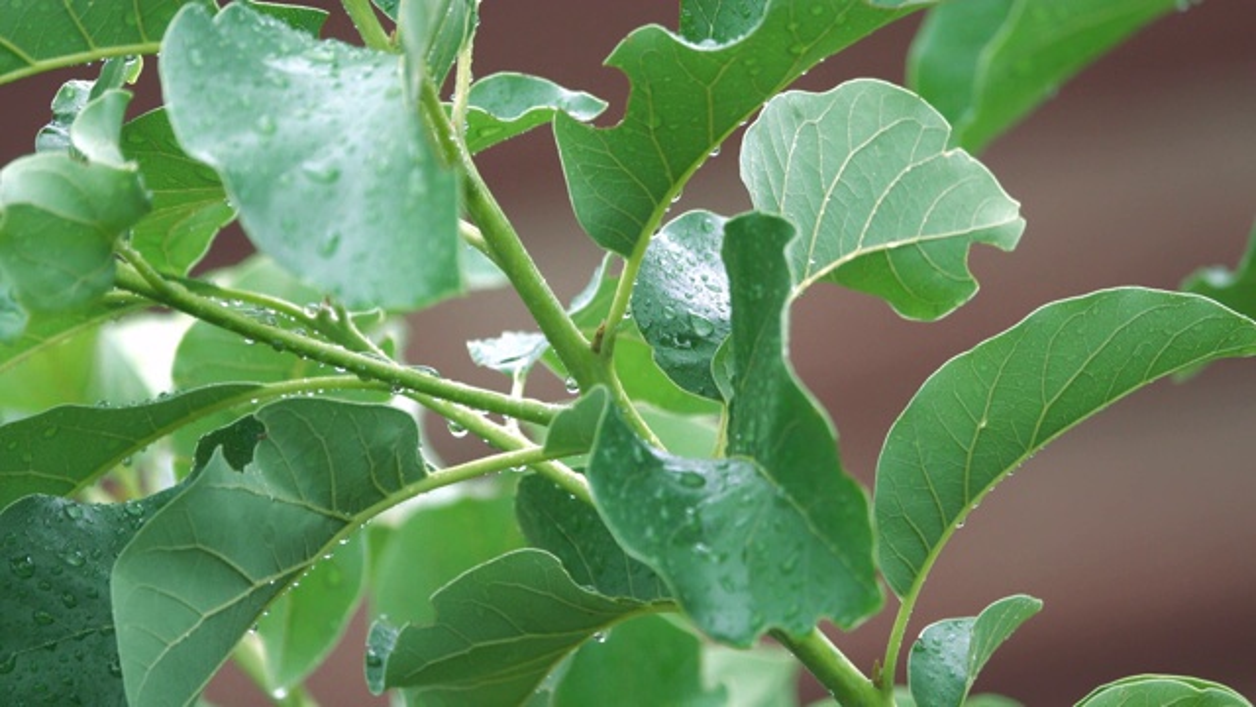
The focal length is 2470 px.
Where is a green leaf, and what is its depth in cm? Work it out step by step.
Location: (746, 497)
Edges: (738, 218), (750, 643)
Span in the image = √((750 − 738)² + (643 − 218)²) = 425 px
Actual span ≈ 10.8 cm
Distance from the camera = focal length × actual span ÷ span in the image = 2470 × 10.8 ÷ 425 = 62.8 cm
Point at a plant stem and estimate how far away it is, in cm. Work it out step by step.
Location: (318, 350)
Edges: (114, 279), (546, 421)
Span in the image = √((546 − 114)² + (421 − 279)²) = 455 px
Actual span ≈ 13.4 cm
Distance from the camera = focal length × actual span ÷ span in the image = 2470 × 13.4 ÷ 455 = 72.7 cm
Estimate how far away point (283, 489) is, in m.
0.72
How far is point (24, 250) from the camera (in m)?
0.64
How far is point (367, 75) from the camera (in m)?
0.63
